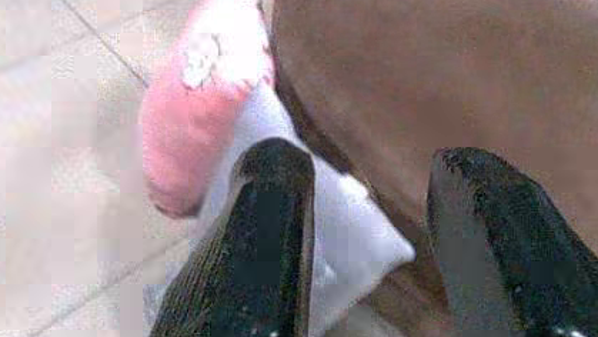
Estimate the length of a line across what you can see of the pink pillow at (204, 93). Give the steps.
True span ≈ 35.7 cm
Opposite edges: (148, 190), (258, 1)
Span in the image = √((258 − 148)² + (190 − 1)²) = 219 px
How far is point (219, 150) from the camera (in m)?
0.838
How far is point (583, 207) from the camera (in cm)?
57.6
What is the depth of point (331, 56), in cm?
69.8
